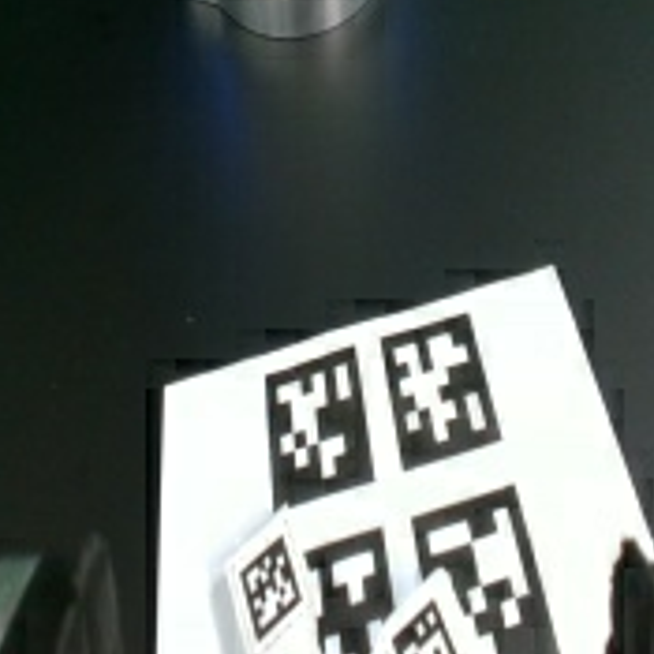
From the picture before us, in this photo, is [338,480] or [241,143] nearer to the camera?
[338,480]

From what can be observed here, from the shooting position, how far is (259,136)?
0.389 meters

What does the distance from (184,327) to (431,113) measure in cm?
17.6

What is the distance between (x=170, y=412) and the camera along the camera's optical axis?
0.995ft

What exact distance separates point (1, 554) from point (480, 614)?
0.217m

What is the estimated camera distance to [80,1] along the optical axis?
1.568 ft

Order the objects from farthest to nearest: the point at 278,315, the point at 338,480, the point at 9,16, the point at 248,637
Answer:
the point at 9,16 > the point at 278,315 > the point at 338,480 > the point at 248,637

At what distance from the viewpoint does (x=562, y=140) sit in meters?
0.361

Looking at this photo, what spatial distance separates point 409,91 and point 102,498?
23.8 cm

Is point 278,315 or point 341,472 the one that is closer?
point 341,472

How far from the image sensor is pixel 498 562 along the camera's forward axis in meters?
0.255

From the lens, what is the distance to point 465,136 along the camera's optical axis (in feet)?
1.218

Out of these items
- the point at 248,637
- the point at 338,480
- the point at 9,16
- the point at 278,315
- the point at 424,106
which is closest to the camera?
the point at 248,637

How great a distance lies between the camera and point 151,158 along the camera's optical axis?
38.8 cm

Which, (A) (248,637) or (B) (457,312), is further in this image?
(B) (457,312)

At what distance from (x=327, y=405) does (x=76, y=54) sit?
28.0 cm

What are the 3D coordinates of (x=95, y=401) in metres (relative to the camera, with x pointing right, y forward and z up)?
(-0.121, 0.310, -0.022)

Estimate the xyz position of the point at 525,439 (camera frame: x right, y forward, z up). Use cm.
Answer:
(9.3, 27.9, -3.0)

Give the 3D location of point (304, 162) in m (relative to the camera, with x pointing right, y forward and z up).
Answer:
(-0.014, 0.374, 0.059)

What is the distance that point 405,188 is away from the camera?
1.168ft

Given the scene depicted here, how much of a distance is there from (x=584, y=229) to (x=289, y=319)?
0.167 m

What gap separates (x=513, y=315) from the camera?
30.9 centimetres
